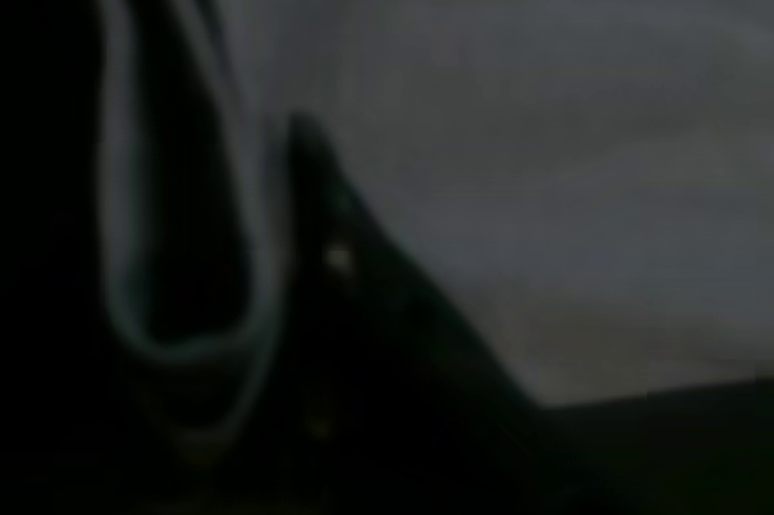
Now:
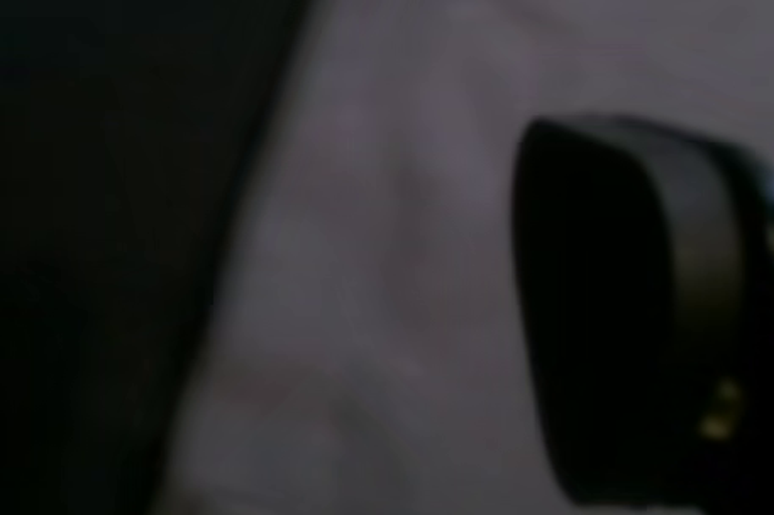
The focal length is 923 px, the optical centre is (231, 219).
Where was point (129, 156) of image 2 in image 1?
out of view
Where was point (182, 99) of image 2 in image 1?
out of view
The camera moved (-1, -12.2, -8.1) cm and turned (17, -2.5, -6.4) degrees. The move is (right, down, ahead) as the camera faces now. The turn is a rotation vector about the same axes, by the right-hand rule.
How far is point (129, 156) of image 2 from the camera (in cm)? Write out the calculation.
Match in image 1: out of view, so can't triangulate
Depth by eye ≈ 21.5 cm
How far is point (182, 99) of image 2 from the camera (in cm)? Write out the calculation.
Match in image 1: out of view, so can't triangulate
Depth by eye ≈ 21.8 cm
